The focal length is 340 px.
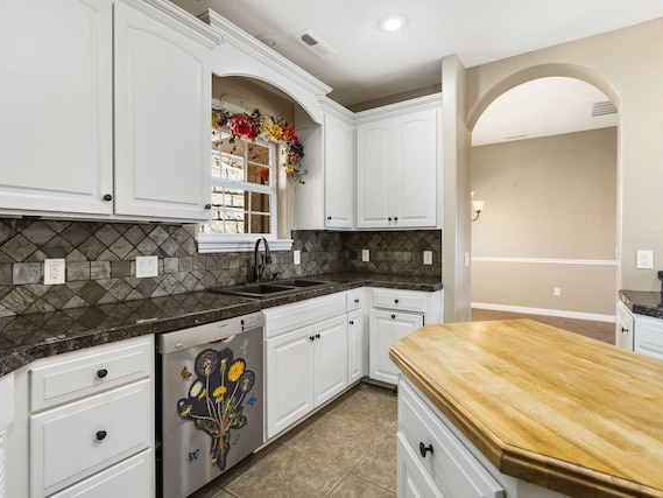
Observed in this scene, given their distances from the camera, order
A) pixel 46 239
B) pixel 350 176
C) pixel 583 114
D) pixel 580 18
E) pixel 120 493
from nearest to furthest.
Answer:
pixel 120 493 < pixel 46 239 < pixel 580 18 < pixel 350 176 < pixel 583 114

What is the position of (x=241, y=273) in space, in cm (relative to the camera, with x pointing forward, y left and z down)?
(262, 68, 19)

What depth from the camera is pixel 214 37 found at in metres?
2.00

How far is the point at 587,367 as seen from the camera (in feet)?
2.92

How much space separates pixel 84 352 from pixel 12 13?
4.20 feet

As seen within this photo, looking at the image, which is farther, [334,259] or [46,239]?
[334,259]

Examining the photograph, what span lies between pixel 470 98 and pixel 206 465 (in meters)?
3.24

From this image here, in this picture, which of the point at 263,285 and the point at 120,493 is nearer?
the point at 120,493

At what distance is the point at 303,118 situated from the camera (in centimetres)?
305

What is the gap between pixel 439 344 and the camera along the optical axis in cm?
110

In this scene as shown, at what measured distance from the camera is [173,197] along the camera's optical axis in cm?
183

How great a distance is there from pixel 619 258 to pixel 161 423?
300cm

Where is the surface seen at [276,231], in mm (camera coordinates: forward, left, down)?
(3106, 492, -159)

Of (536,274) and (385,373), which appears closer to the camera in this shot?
(385,373)

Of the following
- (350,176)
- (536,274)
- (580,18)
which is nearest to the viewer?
(580,18)

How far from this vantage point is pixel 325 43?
2575mm

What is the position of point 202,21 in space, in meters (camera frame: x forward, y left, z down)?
(1.97, 0.73, -1.29)

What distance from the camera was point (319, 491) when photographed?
1.77 metres

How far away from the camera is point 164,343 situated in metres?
1.49

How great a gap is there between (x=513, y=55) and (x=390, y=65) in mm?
986

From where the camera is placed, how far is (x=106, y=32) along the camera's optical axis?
1556mm

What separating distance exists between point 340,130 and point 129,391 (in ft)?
8.55

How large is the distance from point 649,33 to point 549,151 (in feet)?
10.9
